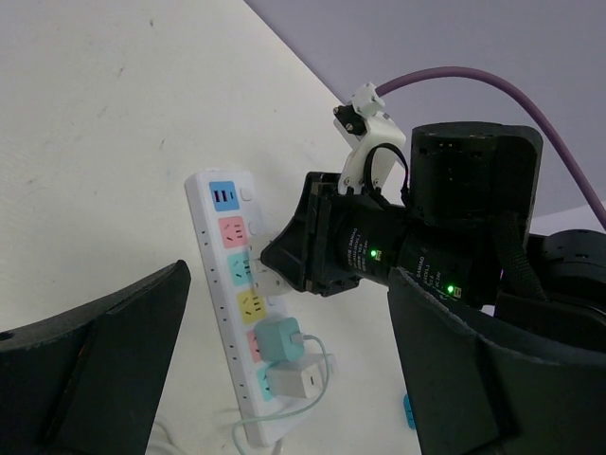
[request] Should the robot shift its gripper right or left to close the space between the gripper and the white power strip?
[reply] left
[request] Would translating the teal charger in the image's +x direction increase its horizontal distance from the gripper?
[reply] Nope
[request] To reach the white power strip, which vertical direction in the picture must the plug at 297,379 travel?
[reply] up
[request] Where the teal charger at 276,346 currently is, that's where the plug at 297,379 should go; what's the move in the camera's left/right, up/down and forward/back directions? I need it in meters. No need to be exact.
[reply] 0.02 to the left, 0.03 up, 0.02 forward
